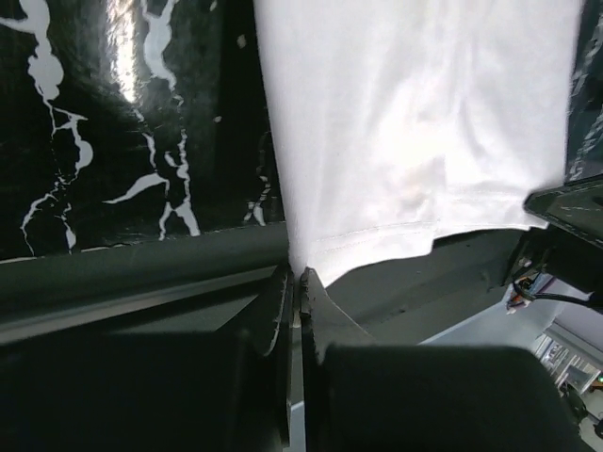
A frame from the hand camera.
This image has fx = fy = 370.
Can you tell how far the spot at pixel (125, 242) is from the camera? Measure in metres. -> 0.147 metres.
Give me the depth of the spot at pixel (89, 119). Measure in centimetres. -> 12.0 centimetres.
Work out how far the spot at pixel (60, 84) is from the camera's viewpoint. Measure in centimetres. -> 11.1 centimetres.
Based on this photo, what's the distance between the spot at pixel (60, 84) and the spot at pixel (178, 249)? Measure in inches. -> 3.1 inches.
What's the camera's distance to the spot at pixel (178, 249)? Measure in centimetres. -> 16.5 centimetres.
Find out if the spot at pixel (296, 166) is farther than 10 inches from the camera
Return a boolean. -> False
